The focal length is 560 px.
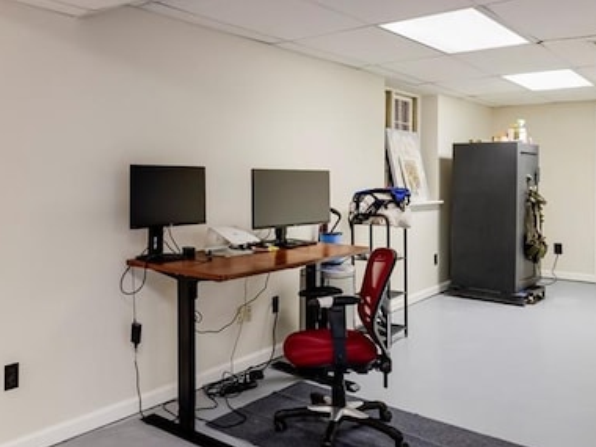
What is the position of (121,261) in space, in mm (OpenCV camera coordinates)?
(-965, 210, 3204)

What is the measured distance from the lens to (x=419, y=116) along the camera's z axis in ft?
20.6

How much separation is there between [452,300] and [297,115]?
2940 mm

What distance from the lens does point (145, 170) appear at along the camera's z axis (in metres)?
3.04

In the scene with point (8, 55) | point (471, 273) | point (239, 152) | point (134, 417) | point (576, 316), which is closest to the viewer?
point (8, 55)

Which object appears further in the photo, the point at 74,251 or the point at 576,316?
the point at 576,316

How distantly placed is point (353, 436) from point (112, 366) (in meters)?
1.38

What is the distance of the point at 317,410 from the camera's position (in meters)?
2.98

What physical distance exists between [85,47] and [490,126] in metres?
5.66

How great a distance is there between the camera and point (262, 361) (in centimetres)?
406

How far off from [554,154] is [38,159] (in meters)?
6.13

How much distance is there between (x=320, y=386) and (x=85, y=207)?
1804mm

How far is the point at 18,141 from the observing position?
277 centimetres

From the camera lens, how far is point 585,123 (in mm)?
6691

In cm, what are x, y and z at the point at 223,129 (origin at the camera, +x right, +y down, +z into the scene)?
(-47, -61, 372)

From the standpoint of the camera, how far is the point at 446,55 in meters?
4.29

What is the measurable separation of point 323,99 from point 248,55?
2.81 ft

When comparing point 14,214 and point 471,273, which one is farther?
point 471,273

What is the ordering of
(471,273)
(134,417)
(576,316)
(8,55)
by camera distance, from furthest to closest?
(471,273) > (576,316) > (134,417) > (8,55)

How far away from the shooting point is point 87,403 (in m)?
3.07

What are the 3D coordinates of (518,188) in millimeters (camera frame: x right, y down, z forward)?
(2373, -369, 5902)

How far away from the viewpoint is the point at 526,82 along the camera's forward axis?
5.44 meters
